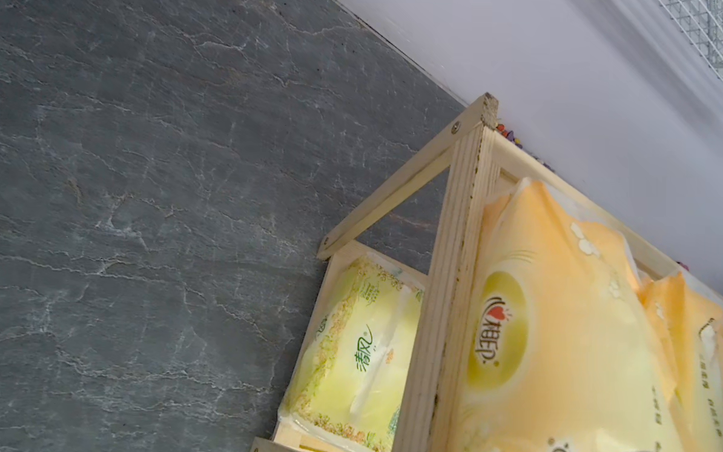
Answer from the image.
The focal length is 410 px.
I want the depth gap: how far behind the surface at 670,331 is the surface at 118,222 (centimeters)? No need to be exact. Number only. 16
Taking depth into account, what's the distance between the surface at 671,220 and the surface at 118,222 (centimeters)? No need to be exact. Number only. 72
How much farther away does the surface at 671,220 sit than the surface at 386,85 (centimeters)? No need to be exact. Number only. 11
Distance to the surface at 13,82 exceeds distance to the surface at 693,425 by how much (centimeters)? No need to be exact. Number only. 17
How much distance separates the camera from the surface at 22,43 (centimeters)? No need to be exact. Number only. 34
